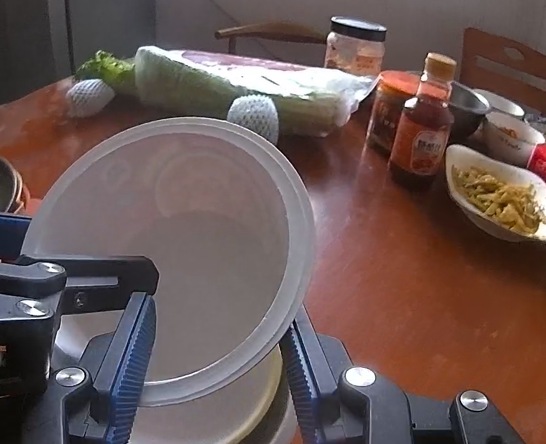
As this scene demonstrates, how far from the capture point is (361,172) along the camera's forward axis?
0.446 m

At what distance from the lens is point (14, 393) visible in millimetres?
56

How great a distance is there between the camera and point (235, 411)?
0.544 feet

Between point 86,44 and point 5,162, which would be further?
point 86,44

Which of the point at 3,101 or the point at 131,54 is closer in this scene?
the point at 3,101

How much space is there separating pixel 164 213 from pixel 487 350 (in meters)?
0.265

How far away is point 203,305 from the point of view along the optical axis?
152 millimetres

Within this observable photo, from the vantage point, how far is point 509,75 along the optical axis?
1.088m

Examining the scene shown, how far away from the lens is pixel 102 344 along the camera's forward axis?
86 millimetres

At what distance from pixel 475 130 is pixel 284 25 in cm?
94.0

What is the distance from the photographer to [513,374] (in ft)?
0.805

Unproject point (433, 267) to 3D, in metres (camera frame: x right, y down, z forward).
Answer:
(0.150, 0.043, 0.333)

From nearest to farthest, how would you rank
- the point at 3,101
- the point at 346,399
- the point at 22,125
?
the point at 346,399, the point at 22,125, the point at 3,101

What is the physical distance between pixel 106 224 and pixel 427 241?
0.306 metres

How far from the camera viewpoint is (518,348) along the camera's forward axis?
0.266 meters

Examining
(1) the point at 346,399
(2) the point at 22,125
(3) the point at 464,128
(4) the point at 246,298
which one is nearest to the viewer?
(1) the point at 346,399

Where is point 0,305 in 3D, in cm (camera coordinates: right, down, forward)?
(-5.2, 1.7, 6.0)

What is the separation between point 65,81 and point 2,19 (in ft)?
1.629

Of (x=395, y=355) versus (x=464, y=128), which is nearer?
(x=395, y=355)

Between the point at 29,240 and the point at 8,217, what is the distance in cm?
1.5

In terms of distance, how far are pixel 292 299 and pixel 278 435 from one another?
3.83 inches

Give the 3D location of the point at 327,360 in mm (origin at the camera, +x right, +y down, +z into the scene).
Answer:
(14, 33, 89)

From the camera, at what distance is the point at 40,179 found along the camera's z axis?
14.18 inches
